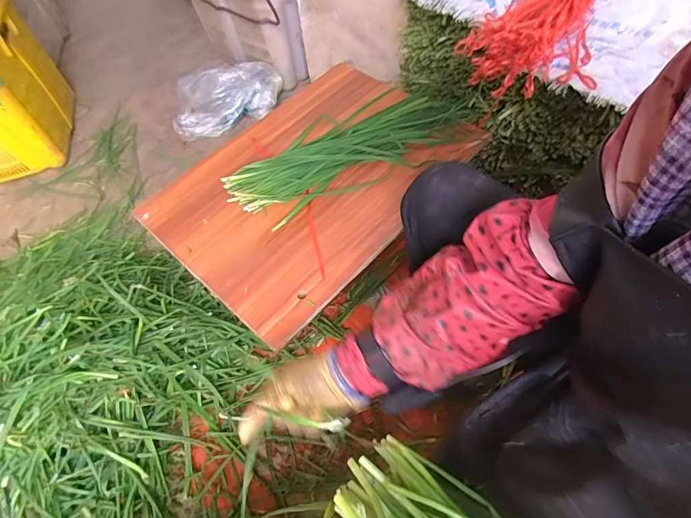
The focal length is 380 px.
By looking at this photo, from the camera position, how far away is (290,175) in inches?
26.11

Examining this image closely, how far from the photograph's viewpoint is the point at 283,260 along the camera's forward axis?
604 millimetres

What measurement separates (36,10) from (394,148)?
2.022 m

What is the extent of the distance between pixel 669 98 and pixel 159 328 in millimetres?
814

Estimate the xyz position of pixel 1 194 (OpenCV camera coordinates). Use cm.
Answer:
(-113.9, -21.4, 126.9)

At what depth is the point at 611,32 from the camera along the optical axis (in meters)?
0.679

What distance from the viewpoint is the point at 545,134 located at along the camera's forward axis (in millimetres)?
754

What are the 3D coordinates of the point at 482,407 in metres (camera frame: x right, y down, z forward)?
(0.171, 0.184, 0.465)

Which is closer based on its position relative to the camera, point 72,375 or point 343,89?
point 72,375

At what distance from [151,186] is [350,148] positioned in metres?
0.831

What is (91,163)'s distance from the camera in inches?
51.78

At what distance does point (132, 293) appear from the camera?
0.825 metres

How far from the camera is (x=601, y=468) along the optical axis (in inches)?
12.76

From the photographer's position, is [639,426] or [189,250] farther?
[189,250]

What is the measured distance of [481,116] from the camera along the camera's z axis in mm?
832

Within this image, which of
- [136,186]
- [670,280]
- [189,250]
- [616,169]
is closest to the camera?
[670,280]

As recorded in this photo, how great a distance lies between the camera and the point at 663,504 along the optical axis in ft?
0.724

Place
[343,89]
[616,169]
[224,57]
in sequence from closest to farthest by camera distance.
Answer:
[616,169] → [343,89] → [224,57]

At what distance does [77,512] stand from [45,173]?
1.122 metres

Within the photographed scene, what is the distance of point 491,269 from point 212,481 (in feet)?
2.157

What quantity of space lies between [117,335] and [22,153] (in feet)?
3.011

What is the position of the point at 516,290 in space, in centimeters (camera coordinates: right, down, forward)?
(14.8, 2.7, 32.6)

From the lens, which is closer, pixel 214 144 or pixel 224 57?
pixel 214 144
